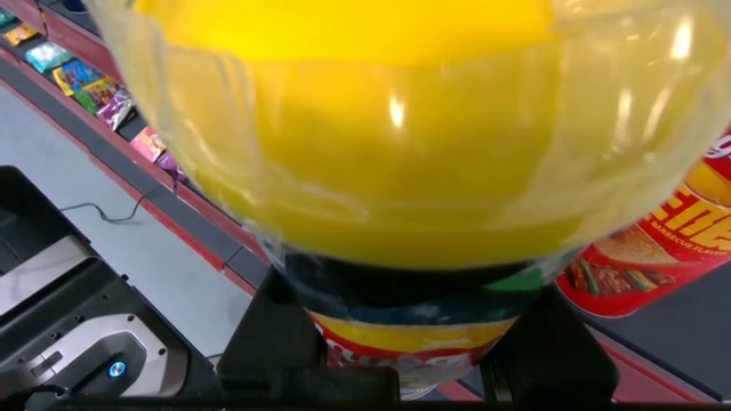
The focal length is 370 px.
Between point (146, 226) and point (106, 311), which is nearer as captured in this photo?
point (106, 311)

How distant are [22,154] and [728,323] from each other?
80.13 inches

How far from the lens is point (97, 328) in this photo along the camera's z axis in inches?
16.31

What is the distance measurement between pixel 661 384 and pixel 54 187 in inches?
71.30

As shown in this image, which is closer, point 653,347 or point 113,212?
point 653,347

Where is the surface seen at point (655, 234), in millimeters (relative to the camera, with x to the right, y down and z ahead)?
(143, 13, 180)

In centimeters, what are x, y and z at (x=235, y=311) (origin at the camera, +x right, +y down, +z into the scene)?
(-39.2, 33.0, 120.2)

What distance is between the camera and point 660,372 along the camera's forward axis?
239 mm

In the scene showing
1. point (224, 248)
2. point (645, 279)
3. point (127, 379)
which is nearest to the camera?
point (645, 279)

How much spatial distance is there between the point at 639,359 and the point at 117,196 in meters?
1.605

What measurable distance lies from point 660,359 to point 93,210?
1.659 meters

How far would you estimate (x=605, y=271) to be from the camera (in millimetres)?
218

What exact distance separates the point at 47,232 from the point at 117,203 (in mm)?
1057

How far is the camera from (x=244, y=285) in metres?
1.177

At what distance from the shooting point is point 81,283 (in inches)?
17.44

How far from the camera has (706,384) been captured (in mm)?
231

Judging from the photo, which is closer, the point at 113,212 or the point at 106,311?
the point at 106,311

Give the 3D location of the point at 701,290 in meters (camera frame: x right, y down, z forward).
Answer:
(0.239, 0.057, 0.260)

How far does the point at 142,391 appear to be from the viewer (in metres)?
0.382

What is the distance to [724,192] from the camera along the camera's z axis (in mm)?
147

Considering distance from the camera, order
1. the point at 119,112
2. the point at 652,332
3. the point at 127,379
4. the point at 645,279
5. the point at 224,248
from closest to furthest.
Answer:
the point at 645,279 < the point at 652,332 < the point at 127,379 < the point at 119,112 < the point at 224,248

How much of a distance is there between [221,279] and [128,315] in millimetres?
845

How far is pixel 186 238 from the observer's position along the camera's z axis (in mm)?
1271
